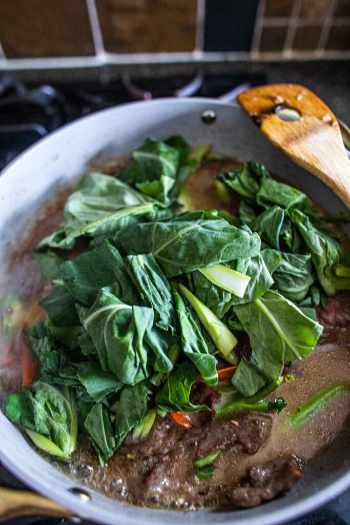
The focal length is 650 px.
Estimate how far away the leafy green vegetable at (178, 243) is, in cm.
48.3
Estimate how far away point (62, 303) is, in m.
0.510
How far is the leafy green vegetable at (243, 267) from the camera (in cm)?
47.7
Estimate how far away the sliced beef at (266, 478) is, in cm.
44.3
